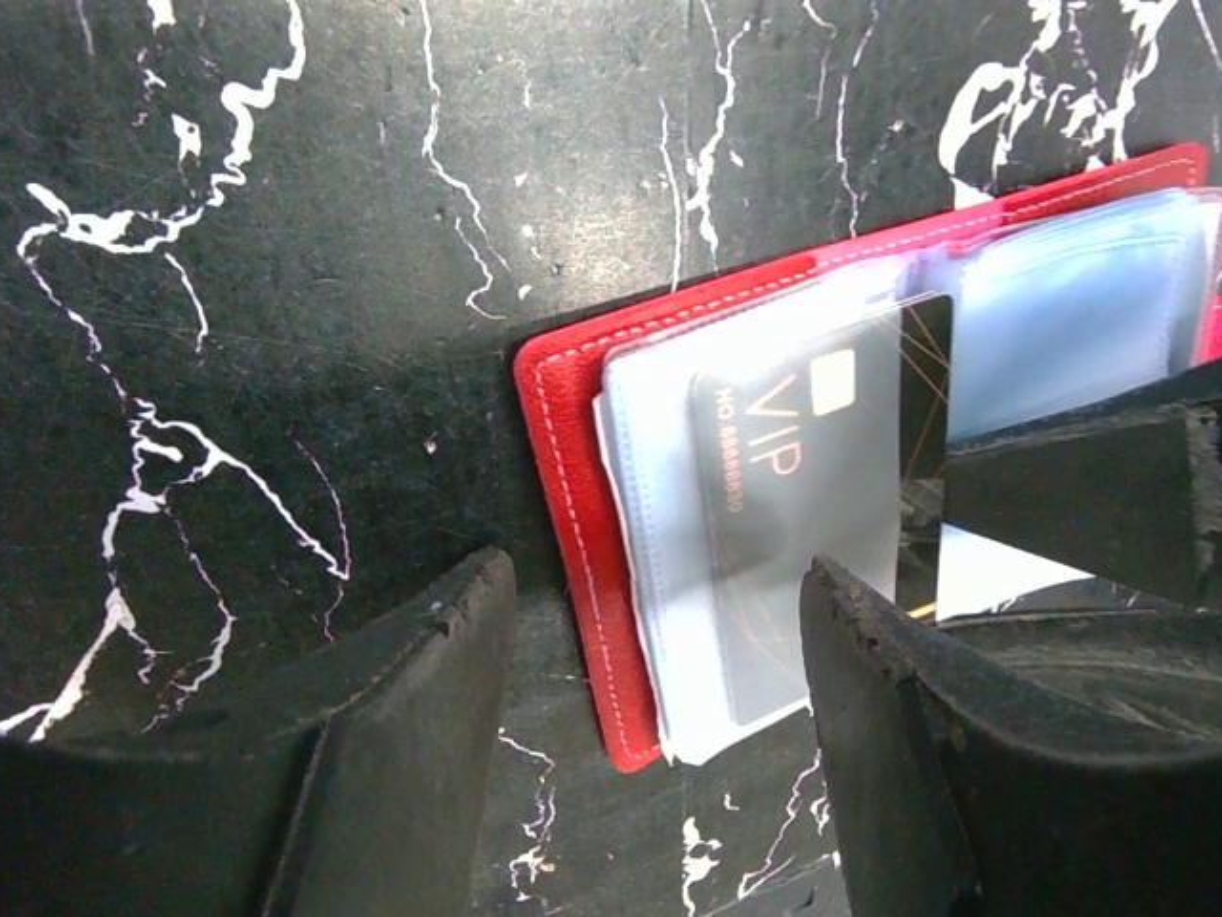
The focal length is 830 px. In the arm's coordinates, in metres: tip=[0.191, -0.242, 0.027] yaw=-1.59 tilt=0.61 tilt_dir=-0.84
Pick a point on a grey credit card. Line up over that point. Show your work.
Grey credit card: pixel (820, 425)
Where the gripper would land: (645, 555)
Error right in the image ~ 0.036 m
Error up in the image ~ 0.020 m
Image right, in the arm's axes = (cos(yaw), sin(yaw)) = (cos(-1.59), sin(-1.59)) = (-0.019, -1.000)
Image up, in the arm's axes = (-sin(yaw), cos(yaw)) = (1.000, -0.019)
Move = error right * image right + error up * image up = 0.036 * (-0.019, -1.000) + 0.020 * (1.000, -0.019) = (0.019, -0.036) m
Goal = tip + move = (0.191, -0.242) + (0.019, -0.036) = (0.210, -0.278) m
Length of the move = sqrt(0.019**2 + (-0.036)**2) = 0.041 m
Already lined up (within 0.02 m)? 0.041 >= 0.02, so no
